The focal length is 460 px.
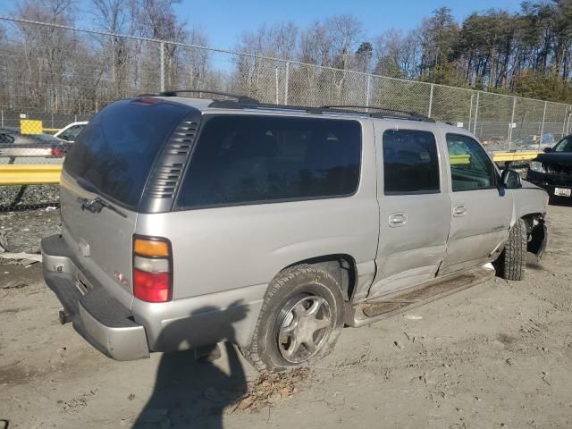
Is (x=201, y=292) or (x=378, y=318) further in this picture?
(x=378, y=318)

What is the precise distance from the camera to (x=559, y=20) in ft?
206

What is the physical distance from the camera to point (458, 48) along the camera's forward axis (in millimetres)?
68875

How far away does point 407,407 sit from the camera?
296 cm

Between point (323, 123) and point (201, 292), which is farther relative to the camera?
point (323, 123)

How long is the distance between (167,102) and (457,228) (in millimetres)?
2758

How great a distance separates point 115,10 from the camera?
32938mm

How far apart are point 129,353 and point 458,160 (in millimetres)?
3352

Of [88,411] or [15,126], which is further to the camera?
[15,126]

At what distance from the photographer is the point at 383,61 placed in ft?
158

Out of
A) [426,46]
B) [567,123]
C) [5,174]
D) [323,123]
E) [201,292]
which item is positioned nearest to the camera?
[201,292]

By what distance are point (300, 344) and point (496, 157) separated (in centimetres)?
1268

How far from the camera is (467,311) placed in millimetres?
4559

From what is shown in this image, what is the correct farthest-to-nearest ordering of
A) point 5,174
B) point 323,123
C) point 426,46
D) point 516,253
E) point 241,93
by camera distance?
point 426,46 → point 241,93 → point 5,174 → point 516,253 → point 323,123

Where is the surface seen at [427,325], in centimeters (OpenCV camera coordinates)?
(128, 101, 420)

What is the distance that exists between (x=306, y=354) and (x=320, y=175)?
1.29m

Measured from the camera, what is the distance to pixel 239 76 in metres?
8.48

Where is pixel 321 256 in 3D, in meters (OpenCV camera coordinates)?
(0.24, 0.29, 3.20)

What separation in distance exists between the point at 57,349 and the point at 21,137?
17.6 feet

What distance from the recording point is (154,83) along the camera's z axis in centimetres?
713

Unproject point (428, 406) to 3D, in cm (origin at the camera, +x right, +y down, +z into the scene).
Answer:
(92, 123, 298)

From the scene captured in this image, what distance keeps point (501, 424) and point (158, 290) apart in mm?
2207

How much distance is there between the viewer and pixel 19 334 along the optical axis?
3688 mm
